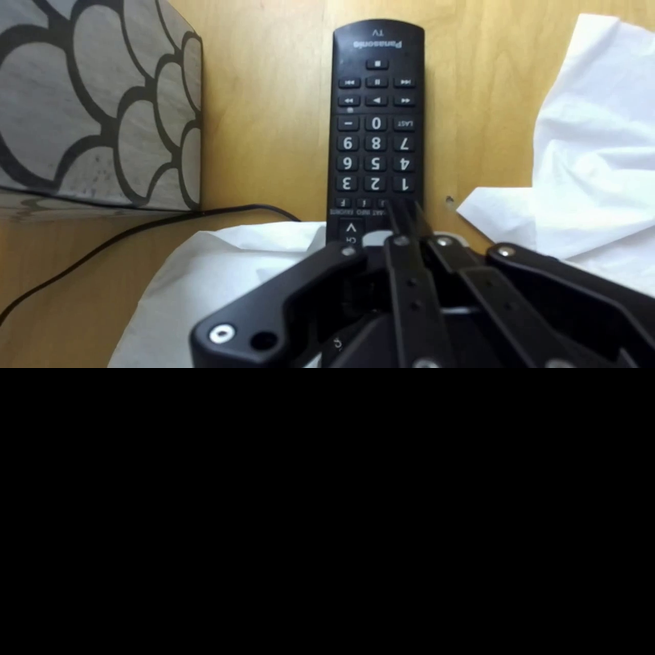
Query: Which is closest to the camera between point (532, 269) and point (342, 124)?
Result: point (532, 269)
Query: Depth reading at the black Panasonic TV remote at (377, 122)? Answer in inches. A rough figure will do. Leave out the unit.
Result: 8
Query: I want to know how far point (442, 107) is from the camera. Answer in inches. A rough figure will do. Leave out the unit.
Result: 9
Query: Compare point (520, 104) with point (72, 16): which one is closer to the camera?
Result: point (72, 16)
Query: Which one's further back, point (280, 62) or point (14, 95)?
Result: point (280, 62)
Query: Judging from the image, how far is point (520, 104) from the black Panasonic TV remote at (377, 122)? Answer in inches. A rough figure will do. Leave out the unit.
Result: 3
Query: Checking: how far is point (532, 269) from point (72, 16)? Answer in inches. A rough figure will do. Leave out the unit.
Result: 7
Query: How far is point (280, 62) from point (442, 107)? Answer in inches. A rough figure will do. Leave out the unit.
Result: 4
